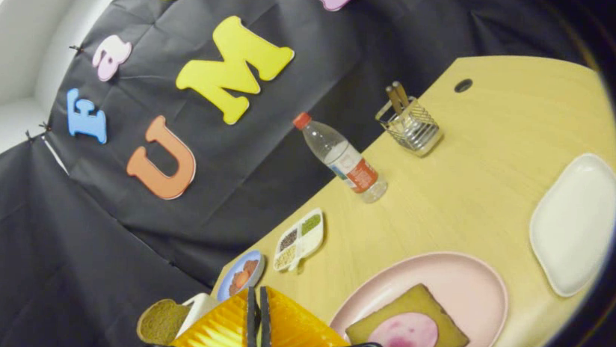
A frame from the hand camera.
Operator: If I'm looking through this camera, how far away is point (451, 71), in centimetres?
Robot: 58.6 centimetres
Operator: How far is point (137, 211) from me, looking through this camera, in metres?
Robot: 0.826 metres
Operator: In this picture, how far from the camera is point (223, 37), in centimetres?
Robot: 68.1 centimetres
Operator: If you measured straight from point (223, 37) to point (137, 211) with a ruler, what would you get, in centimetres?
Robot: 87.8 centimetres
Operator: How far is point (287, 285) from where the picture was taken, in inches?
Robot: 18.4 inches
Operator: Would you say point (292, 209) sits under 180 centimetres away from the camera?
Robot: Yes
